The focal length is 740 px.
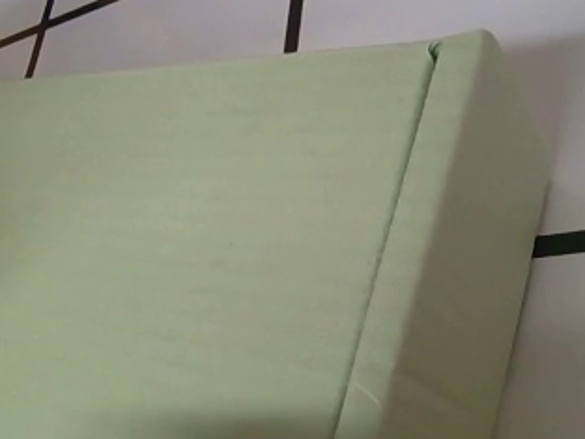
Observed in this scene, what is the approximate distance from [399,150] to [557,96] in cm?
4.9

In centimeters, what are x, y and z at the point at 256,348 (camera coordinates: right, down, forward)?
(-0.5, 1.7, 9.7)

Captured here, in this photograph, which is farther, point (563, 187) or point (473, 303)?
point (563, 187)

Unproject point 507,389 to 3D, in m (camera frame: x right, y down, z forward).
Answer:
(0.034, 0.027, 0.116)

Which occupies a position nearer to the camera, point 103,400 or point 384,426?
point 384,426

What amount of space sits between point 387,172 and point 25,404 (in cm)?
6.8

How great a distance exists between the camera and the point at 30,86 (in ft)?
0.509

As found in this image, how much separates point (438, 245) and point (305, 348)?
2.2 cm

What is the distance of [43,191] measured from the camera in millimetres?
137

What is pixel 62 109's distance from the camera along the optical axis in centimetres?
14.5

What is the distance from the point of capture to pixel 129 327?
0.363 feet

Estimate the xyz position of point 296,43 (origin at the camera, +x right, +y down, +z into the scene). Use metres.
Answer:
(0.001, -0.041, 0.177)

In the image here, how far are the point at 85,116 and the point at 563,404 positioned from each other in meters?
0.098

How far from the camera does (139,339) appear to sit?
0.109 m

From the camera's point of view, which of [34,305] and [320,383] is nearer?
[320,383]

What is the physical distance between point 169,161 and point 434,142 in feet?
0.149

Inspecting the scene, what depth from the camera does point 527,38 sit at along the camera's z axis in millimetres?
143

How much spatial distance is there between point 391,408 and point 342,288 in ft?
0.054

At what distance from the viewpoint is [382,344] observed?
9.0cm

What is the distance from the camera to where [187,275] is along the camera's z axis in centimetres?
10.9

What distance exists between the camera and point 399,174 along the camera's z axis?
0.099m
